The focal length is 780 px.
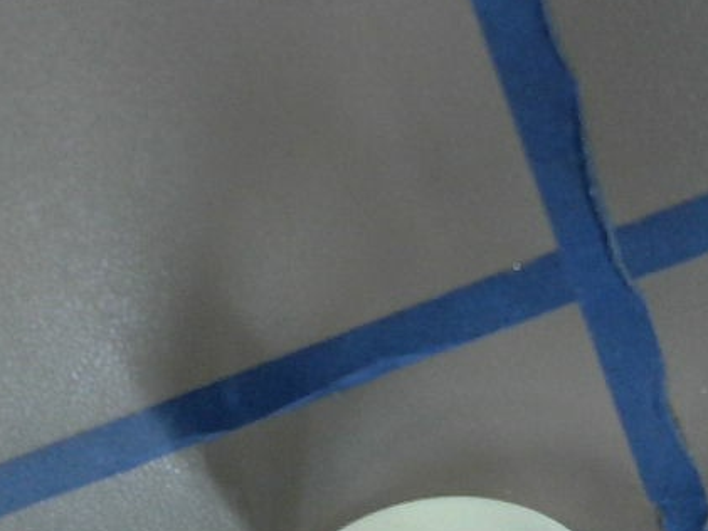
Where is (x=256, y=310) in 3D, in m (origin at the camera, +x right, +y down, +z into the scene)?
(-0.017, 0.008, 0.135)

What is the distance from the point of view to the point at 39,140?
125mm

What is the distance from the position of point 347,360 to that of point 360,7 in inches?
2.40

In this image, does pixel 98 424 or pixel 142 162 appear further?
pixel 98 424

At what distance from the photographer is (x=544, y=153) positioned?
125 mm

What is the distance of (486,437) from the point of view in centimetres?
14.7

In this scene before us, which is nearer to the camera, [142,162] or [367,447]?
[142,162]

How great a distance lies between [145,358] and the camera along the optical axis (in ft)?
0.459

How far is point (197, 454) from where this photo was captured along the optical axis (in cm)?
15.0

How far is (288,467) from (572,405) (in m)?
0.055

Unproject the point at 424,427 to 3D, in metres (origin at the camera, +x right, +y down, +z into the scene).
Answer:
(0.013, 0.030, 0.147)

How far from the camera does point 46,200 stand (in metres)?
0.129

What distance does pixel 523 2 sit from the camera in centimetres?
11.6

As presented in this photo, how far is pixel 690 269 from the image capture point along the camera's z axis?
13.3 cm

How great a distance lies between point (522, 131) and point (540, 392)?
0.050 meters

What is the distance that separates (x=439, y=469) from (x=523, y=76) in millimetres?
75

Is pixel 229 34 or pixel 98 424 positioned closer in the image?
pixel 229 34

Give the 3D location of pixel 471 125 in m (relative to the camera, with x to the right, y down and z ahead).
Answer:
(0.019, -0.022, 0.122)

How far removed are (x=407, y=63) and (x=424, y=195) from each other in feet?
0.070

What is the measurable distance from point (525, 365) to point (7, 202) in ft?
0.303

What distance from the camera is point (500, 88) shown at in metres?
0.120
